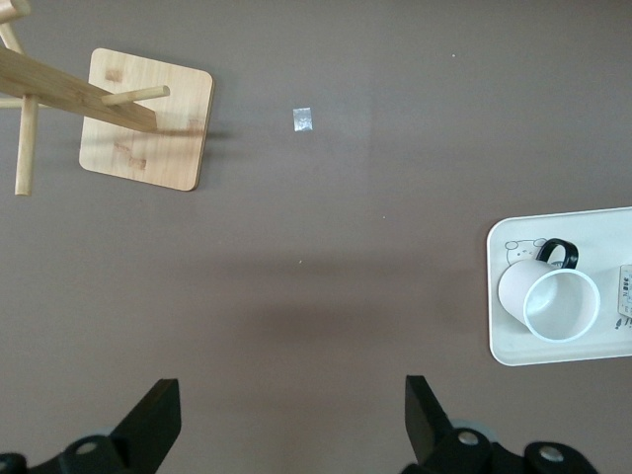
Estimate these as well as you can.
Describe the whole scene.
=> A wooden stand with pegs and a square base is at the top left of a greyish-brown surface. On the right, a white mug with a black handle sits on a white tray, beside a white item cut off by the photo's edge. Two black gripper parts reach in from the bottom.
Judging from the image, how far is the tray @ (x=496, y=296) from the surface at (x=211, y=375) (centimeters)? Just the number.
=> 43.1
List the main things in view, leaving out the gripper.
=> Wooden peg stand, white mug, white tray, partly visible white item, small silvery patch
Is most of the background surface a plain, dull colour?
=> Yes, most of it is a plain greyish brown.
